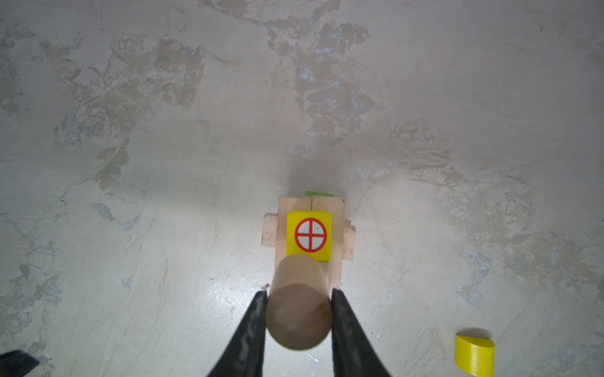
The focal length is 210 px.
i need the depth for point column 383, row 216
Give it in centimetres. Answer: Approximately 25.1cm.
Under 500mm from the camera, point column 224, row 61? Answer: Yes.
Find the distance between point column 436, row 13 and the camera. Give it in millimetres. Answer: Approximately 257mm.
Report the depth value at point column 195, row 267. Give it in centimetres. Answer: Approximately 27.0cm.
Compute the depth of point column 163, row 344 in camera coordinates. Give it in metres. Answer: Approximately 0.269m.
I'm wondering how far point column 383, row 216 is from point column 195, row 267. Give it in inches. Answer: Approximately 9.4in.
